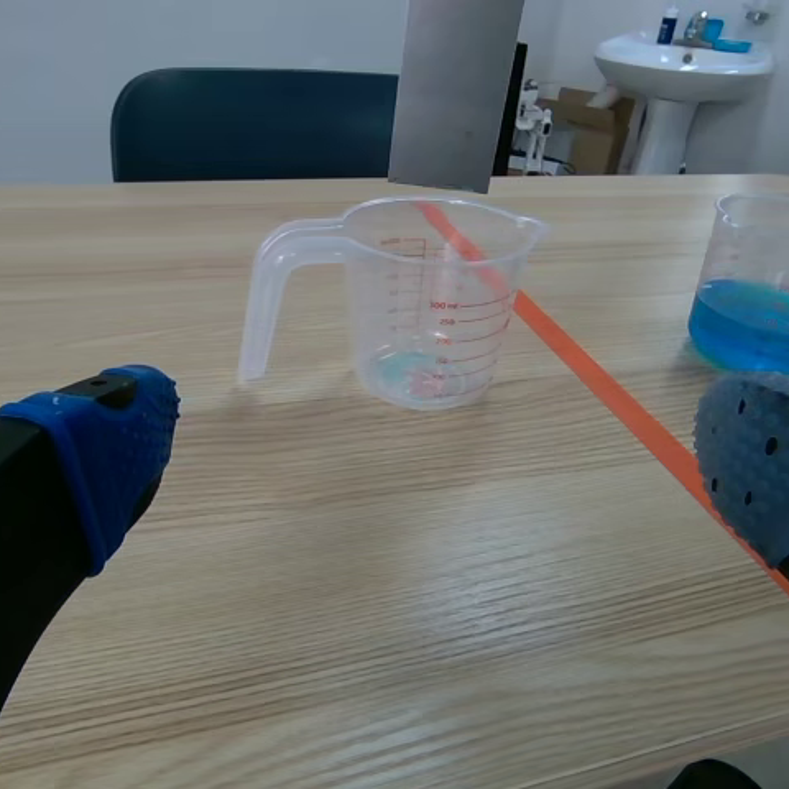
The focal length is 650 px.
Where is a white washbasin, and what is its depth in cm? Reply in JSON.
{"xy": [653, 69], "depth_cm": 213.5}
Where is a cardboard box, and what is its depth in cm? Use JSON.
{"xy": [602, 130], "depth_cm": 247.7}
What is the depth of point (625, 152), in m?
2.529
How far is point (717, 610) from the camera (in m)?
0.242
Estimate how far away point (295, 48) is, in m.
1.881
